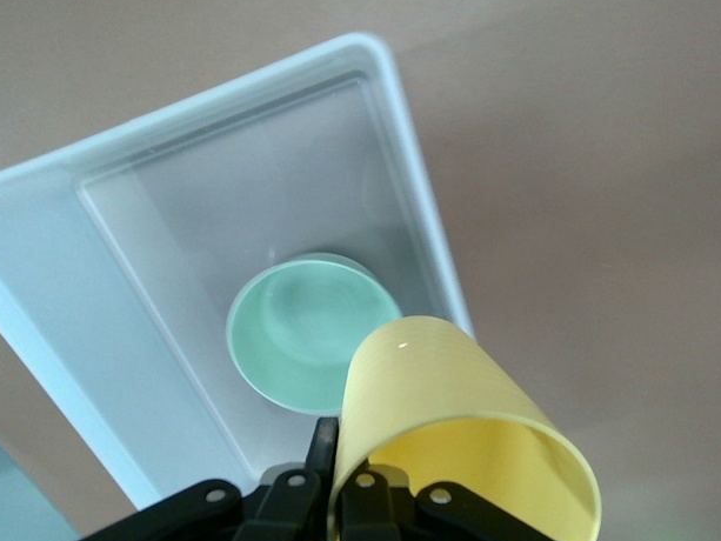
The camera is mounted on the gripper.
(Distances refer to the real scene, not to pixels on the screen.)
Euclidean distance point 84,181 to point 300,61: 170 millimeters
cup (x, y): 461,445
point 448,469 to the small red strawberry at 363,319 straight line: small red strawberry not found
straight-line distance point 65,22 to point 205,306: 200 millimeters
